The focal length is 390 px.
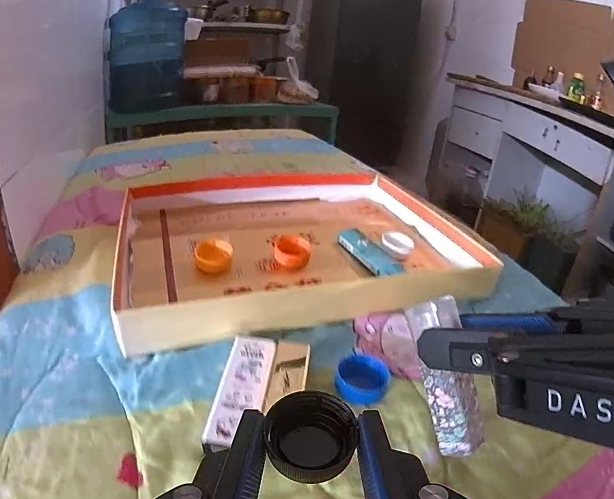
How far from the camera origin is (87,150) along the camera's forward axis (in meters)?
0.73

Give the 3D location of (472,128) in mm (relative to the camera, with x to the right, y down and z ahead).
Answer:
(709, -557, 1530)

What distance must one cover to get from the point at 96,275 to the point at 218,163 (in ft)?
1.16

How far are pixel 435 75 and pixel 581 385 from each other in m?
2.70

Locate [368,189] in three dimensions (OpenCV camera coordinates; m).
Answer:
(0.076, -0.077, 0.481)

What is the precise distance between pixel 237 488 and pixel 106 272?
0.26 meters

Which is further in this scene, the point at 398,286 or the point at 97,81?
the point at 97,81

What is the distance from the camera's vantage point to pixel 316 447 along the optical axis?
11.1 cm

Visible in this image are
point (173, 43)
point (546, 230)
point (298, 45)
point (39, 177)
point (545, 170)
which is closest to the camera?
point (39, 177)

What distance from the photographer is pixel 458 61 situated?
84.51 inches

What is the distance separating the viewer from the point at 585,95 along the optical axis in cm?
137.0

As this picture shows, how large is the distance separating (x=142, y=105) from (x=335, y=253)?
3.626 ft

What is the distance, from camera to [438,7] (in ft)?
7.11

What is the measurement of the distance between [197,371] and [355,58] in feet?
7.79

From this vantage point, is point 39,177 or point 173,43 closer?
point 39,177

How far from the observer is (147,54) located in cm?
108.7

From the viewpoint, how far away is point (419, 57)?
2.43m

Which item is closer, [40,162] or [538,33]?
[40,162]

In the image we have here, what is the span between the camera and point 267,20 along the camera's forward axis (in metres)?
2.08

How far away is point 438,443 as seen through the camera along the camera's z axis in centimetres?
17.5

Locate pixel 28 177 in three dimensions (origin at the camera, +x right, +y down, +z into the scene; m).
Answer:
(-0.309, -0.097, 0.347)

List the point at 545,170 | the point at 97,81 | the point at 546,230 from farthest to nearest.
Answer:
the point at 545,170 > the point at 546,230 > the point at 97,81

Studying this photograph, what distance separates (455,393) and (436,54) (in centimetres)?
268.8
